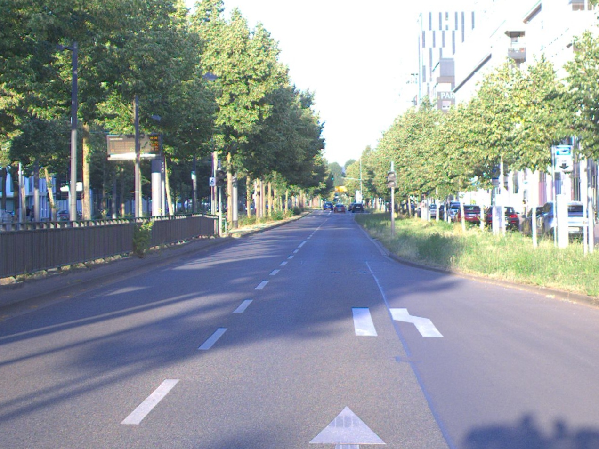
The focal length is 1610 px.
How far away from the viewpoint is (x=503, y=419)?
39.4ft

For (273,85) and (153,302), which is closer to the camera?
(153,302)

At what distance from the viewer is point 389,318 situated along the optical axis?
22.7 m

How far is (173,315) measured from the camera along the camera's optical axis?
23103 mm

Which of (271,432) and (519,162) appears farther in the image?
(519,162)

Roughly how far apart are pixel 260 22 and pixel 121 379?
203ft

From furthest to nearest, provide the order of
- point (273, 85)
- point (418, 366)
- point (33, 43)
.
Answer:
point (273, 85), point (33, 43), point (418, 366)

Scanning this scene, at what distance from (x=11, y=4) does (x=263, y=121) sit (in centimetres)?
4891

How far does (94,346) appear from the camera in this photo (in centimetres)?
1786

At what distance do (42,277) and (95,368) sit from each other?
12081 millimetres

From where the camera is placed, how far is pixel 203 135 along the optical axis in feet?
188

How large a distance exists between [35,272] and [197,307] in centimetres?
383

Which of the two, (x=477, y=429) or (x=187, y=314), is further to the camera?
(x=187, y=314)

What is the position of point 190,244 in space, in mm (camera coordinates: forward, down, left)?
(51816, 638, 3490)

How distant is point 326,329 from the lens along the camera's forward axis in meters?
20.7

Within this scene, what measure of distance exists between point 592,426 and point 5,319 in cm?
1115

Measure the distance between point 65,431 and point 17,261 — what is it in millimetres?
14534

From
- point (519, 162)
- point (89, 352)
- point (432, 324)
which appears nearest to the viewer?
point (89, 352)

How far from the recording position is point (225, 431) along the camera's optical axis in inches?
438

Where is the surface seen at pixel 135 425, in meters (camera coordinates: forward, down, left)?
(11.44, 1.41, 1.16)

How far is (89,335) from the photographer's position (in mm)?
19156

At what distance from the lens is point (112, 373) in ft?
48.9

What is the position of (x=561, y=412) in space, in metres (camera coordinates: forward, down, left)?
(12.48, 1.45, -2.03)
